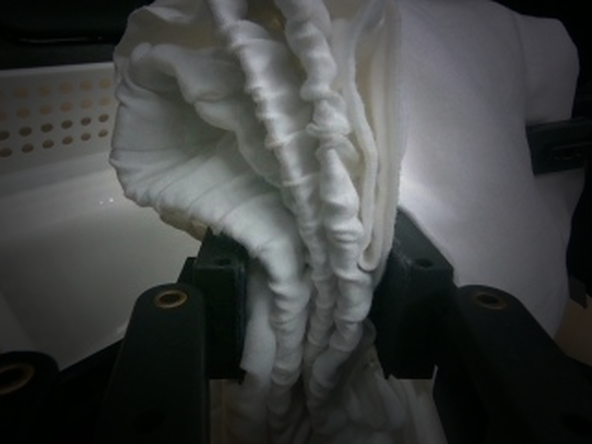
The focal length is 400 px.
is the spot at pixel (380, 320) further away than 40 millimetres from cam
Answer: Yes.
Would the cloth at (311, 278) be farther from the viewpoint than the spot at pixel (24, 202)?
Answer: No.
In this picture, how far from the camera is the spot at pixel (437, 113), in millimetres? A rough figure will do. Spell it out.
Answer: One hundred twenty-seven millimetres.
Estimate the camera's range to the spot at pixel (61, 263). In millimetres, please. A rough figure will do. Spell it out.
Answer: Two hundred sixty-four millimetres.
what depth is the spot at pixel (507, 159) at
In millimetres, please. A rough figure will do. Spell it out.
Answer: One hundred forty-eight millimetres.
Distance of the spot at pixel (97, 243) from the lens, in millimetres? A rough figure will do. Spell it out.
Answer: Two hundred eighty-four millimetres.
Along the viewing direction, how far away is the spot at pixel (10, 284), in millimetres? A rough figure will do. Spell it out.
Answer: Two hundred forty-two millimetres.
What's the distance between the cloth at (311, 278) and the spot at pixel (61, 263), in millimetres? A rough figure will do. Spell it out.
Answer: Two hundred forty millimetres.
